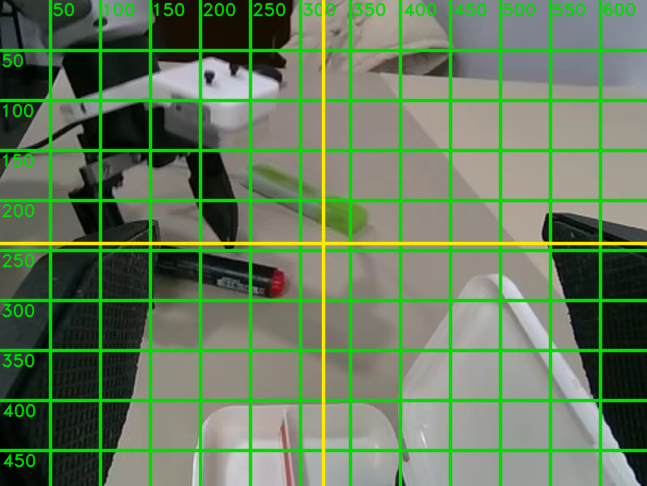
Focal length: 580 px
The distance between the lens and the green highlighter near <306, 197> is 46.3 centimetres.
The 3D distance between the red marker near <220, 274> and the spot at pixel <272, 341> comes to 5.6 centimetres.
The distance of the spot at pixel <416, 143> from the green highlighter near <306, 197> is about 20.6 centimetres.
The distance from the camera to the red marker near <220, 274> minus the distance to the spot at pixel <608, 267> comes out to 28.1 centimetres.
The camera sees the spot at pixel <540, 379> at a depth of 19.4 centimetres.
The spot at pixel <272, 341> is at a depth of 34.3 centimetres.
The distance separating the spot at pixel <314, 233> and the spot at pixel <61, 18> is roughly 23.7 centimetres.
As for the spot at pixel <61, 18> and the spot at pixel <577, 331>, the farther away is the spot at pixel <61, 18>.
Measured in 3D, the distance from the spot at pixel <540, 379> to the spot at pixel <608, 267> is 12.1 centimetres.
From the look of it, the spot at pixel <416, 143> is 61.8 centimetres from the camera.
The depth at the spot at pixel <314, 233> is 44.6 centimetres.
